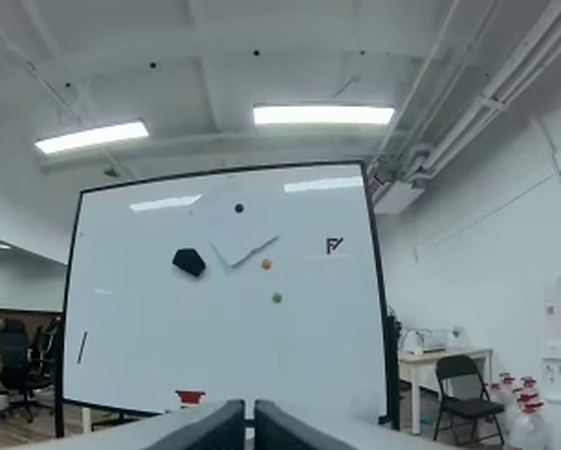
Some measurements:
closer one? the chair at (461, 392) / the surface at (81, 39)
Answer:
Should be the surface at (81, 39).
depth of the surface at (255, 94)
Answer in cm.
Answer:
I'd estimate 327.0 cm.
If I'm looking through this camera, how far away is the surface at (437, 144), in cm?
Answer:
About 300.0 cm from the camera.
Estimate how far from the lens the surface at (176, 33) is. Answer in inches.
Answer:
I'd say 93.7 in.
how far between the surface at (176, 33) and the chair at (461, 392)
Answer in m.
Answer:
Around 4.885 m, point to point.
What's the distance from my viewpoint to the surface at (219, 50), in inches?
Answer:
I'd say 103.5 in.
